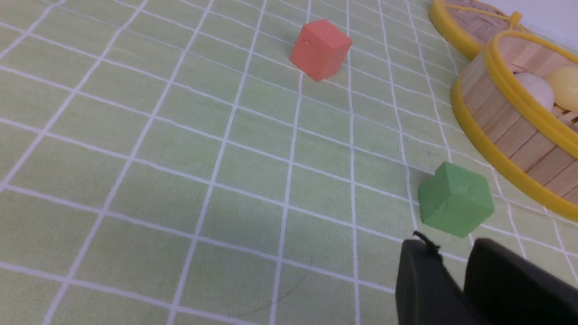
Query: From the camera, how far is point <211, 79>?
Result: 313 mm
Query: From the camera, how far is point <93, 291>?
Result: 182 mm
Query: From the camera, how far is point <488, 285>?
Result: 100 mm
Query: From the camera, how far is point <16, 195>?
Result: 197 mm
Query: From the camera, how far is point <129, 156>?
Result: 237 mm
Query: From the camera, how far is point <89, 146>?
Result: 231 mm
